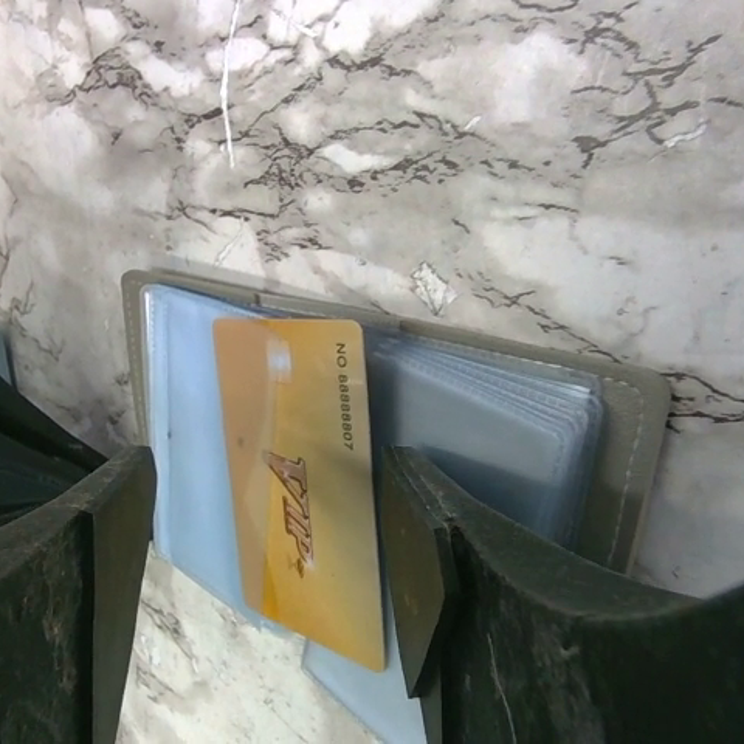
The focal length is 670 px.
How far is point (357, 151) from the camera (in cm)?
15.6
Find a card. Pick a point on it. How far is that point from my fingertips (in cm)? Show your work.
Where the fingertips would meet: at (268, 459), depth: about 14.9 cm
Card: at (292, 372), depth: about 16.4 cm
Ahead = object depth - fingertip depth = 16.4 - 14.9 = 1.5 cm
Right of the fingertips: about 0.5 cm
Down from the fingertips: about -1.9 cm
Distance = sqrt(ahead^2 + right^2 + down^2) = sqrt(1.5^2 + 0.5^2 + (-1.9)^2) = 2.5 cm
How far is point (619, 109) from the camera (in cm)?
11.6
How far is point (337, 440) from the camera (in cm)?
15.7
